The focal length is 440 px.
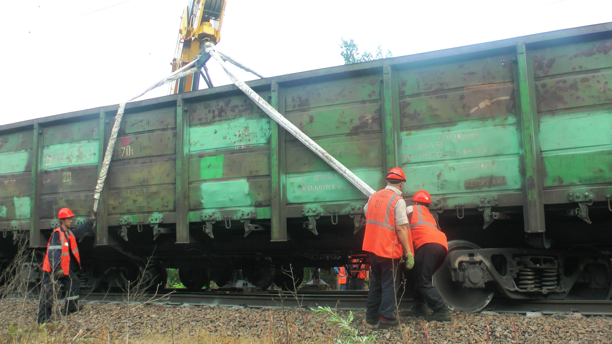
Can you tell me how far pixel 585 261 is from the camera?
506 cm

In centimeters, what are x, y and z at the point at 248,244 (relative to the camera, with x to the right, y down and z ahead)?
(-92, 116, 698)

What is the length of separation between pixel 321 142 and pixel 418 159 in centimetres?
124

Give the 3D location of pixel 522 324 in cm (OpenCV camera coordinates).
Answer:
(209, 147, 422)

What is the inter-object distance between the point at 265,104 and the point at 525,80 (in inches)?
122

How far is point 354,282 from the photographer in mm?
11070

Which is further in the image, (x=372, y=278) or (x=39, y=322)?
(x=39, y=322)

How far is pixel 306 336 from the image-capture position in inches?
172

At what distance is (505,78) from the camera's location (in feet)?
16.0

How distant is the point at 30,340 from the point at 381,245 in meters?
3.51

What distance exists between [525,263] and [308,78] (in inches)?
134

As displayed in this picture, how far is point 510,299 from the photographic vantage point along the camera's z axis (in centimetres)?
507

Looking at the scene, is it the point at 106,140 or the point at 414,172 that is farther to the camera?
the point at 106,140

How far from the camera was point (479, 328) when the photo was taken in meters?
4.21

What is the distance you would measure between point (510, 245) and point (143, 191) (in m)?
5.14

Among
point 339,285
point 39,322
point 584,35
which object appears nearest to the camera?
point 584,35

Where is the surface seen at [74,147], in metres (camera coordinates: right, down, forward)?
(-3.79, -0.39, 7.14)

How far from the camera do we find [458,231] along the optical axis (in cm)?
548

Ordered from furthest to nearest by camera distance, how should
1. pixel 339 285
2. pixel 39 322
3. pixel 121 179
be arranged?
1. pixel 339 285
2. pixel 121 179
3. pixel 39 322

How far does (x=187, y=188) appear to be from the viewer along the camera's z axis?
6.22 metres

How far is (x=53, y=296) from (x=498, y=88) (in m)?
5.73

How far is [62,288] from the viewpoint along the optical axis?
6.22 m

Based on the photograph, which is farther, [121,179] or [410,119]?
[121,179]
